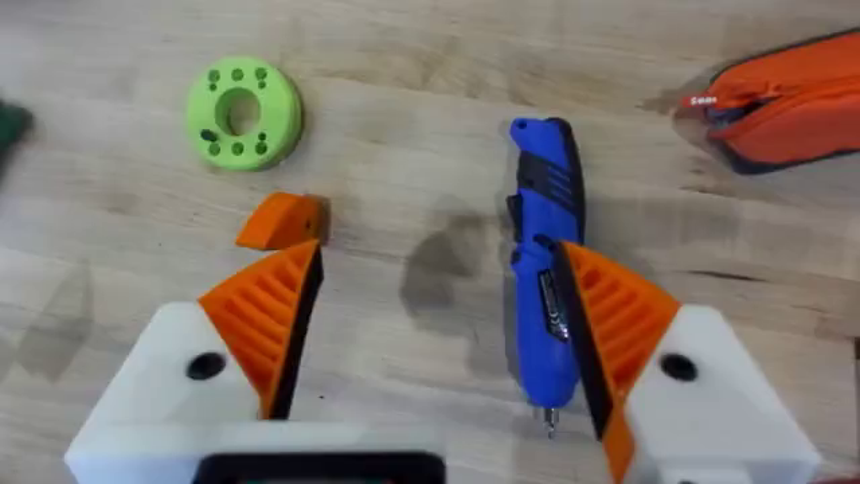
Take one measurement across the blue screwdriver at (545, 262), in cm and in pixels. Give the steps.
Actual size ≈ 21.8 cm
Edge pixels: (545, 120), (545, 426)
Apparent size = 426 − 120 = 306 px
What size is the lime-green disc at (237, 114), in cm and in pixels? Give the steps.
Actual size ≈ 8.9 cm
Edge pixels: (187, 114), (301, 114)
Apparent size = 301 − 187 = 114 px
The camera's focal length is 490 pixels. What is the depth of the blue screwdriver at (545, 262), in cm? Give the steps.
Distance from the camera = focal length × actual size ÷ apparent size = 490 × 21.8 ÷ 306 = 34.9 cm
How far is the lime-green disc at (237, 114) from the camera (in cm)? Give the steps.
Distance from the camera = focal length × actual size ÷ apparent size = 490 × 8.9 ÷ 114 = 38.3 cm
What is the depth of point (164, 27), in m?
0.41
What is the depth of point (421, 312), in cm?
38.5
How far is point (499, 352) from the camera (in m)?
0.38
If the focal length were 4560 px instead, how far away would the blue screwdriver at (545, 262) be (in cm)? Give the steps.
Distance from the camera = focal length × actual size ÷ apparent size = 4560 × 21.8 ÷ 306 = 324.9 cm
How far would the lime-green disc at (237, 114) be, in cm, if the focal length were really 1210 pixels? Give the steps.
Distance from the camera = focal length × actual size ÷ apparent size = 1210 × 8.9 ÷ 114 = 94.5 cm
